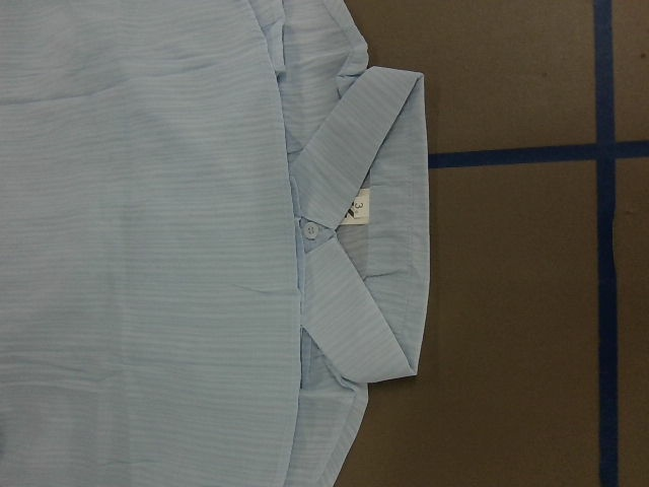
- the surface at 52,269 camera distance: 41.5 cm
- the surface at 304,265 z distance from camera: 33.8 cm
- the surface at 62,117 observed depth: 42.9 cm
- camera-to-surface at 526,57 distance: 30.4 cm
